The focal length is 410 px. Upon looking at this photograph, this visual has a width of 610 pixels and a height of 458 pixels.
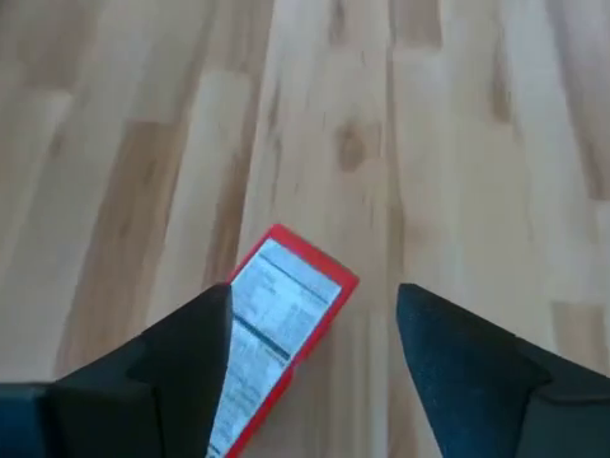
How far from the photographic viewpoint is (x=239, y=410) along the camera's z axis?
141mm

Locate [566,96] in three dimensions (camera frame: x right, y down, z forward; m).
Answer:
(0.186, -0.095, 0.302)

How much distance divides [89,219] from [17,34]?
169 mm

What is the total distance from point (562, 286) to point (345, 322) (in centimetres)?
13.0

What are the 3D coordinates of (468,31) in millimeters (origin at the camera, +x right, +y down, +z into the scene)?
(125, -151, 321)

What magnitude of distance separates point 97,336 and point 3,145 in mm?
145

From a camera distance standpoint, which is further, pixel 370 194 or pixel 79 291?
pixel 370 194

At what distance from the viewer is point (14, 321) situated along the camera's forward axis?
21.3cm

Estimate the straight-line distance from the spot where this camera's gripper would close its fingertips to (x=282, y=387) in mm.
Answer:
54

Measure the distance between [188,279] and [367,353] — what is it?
0.107 meters

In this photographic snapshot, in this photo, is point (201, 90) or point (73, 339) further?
point (201, 90)

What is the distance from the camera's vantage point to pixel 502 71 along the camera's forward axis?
0.307m

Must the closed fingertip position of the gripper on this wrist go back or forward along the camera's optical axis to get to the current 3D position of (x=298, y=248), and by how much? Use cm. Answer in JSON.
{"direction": "forward", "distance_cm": 5.9}

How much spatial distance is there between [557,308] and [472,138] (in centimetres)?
11.9

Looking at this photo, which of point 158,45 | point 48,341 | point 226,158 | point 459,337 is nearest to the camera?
point 459,337

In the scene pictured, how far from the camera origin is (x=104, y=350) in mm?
211

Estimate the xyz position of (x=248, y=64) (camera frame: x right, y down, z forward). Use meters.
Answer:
(-0.041, -0.118, 0.294)

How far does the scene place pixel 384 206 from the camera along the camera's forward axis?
257 millimetres

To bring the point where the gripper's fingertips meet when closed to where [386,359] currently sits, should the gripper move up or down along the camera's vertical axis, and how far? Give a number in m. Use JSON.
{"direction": "down", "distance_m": 0.050}

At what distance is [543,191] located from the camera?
0.270m

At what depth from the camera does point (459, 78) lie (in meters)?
0.302

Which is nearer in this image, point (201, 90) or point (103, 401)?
point (103, 401)

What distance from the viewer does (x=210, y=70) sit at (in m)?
0.289

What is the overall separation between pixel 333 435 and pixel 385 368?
43 millimetres

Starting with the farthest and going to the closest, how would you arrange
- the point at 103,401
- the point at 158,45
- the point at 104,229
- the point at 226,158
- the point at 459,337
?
the point at 158,45 > the point at 226,158 > the point at 104,229 > the point at 459,337 > the point at 103,401

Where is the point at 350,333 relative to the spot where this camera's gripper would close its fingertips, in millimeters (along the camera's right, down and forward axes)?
(20, 37, 115)

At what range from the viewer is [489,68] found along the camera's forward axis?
308mm
